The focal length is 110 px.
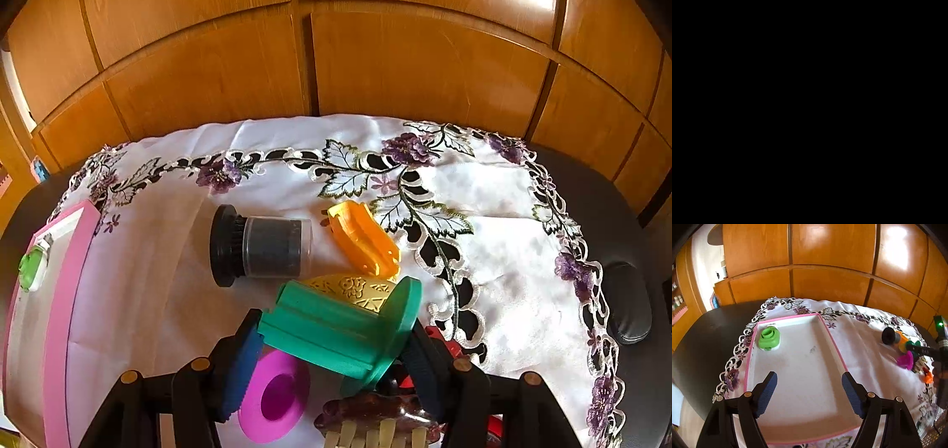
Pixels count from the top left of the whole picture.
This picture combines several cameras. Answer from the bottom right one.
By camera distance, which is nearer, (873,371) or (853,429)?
(853,429)

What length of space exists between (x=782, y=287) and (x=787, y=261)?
138mm

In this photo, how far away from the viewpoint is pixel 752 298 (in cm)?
49.3

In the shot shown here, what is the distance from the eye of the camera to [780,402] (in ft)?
0.55

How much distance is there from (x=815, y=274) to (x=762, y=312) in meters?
0.28

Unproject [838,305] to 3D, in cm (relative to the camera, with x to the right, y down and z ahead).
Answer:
(12.7, -16.8, 41.7)

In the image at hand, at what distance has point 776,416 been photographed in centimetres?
14.8

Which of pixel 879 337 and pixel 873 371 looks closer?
pixel 873 371

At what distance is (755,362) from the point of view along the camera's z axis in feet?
0.73

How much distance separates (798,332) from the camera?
0.29 meters

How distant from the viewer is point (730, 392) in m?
0.17

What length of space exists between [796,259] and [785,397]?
0.50m

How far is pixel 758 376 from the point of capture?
20.0 centimetres

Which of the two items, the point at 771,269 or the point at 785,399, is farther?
the point at 771,269

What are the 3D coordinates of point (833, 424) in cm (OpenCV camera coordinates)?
(4.1, 13.7, 13.8)

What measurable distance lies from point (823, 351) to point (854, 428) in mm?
180

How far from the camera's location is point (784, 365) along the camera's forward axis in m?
0.22
